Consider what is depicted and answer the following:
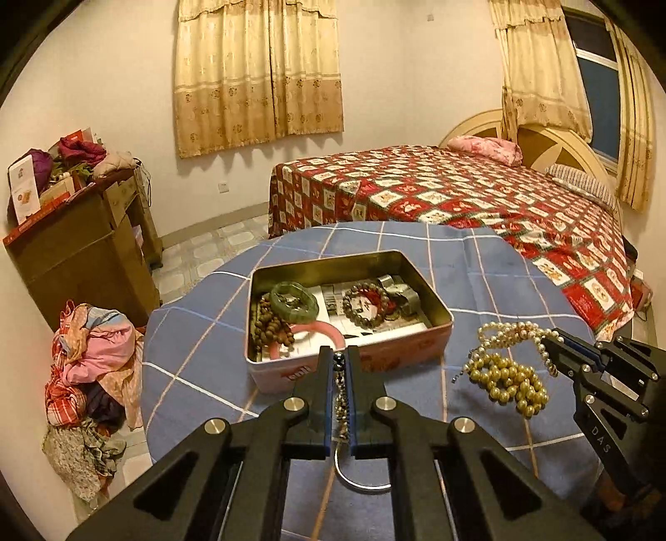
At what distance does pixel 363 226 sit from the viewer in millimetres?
501

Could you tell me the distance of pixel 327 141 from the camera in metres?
2.253

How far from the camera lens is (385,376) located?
242mm

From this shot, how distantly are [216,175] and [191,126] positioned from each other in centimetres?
51.7

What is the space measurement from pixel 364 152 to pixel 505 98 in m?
1.546

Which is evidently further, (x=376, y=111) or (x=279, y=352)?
(x=376, y=111)

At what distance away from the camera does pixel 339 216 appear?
0.925 m

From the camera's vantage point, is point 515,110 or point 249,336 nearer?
point 249,336

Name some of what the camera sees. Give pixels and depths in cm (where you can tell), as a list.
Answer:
- pearl necklace (510, 366)
- open tin box (441, 310): 25.9 cm
- table (478, 266): 38.1 cm

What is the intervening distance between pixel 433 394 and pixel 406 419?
0.179 metres

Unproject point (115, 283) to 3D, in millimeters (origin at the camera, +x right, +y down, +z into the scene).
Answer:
(-947, -14, 799)

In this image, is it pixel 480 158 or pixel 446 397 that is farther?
pixel 480 158

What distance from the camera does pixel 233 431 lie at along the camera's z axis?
67mm

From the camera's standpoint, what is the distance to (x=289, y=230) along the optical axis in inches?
57.52

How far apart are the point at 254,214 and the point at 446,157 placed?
1.713 meters

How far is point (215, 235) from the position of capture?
78.56 inches

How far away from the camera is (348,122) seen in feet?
7.317

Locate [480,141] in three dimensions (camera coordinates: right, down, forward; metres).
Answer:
(1.192, -1.197, 1.616)
